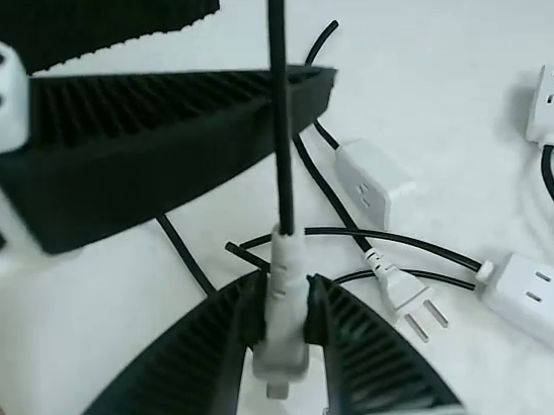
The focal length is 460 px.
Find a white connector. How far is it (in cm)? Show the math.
Position in the image: (406, 294)
Edge pixels: (391, 311), (415, 277)
Apparent span = √((415 − 391)² + (311 − 277)²) = 42 px
True span ≈ 2.1 cm
Depth = focal length × true span / apparent span = 460 × 2.1 / 42 = 23.0 cm
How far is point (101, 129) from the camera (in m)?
0.074
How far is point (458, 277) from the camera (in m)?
0.234
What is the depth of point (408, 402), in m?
0.085
